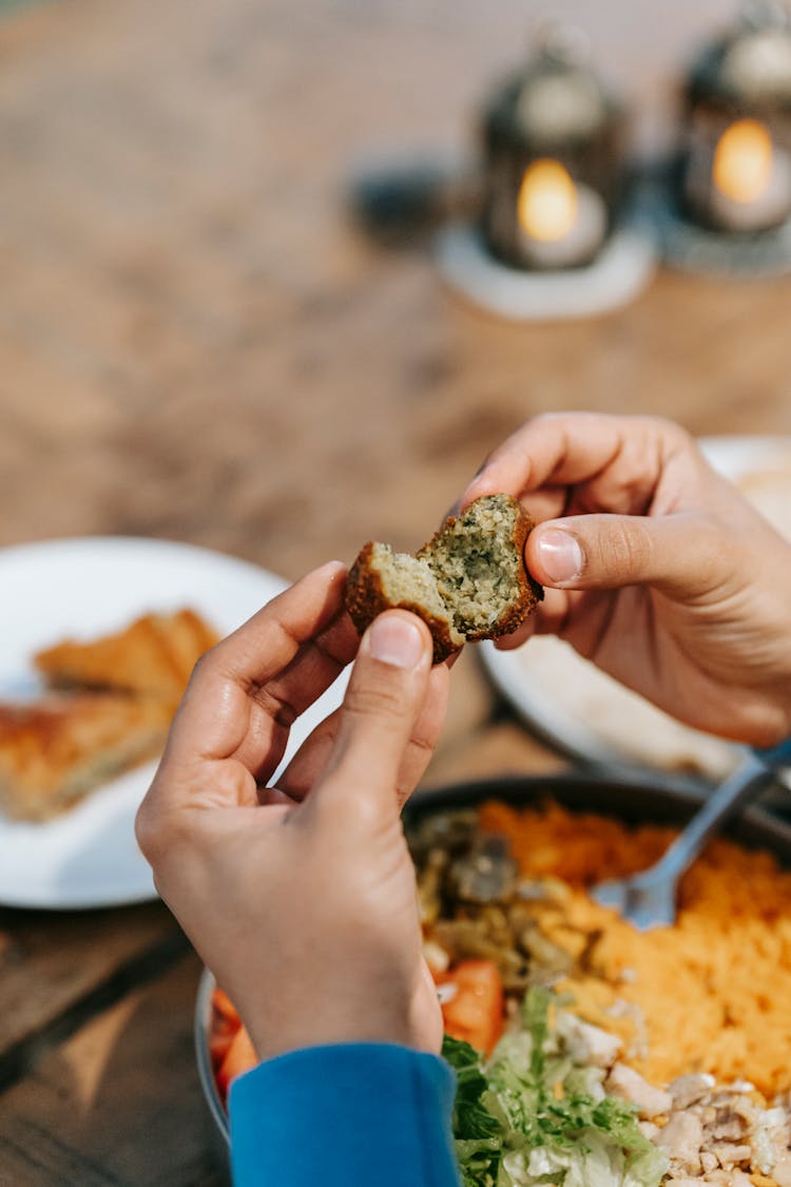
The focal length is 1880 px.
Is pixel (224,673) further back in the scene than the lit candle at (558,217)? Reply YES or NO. NO
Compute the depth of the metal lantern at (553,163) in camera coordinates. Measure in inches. 40.3
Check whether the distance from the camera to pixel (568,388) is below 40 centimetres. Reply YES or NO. NO
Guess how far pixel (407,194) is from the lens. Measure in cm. 116.3
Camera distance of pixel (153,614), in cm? 81.0
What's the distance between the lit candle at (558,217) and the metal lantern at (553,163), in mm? 35
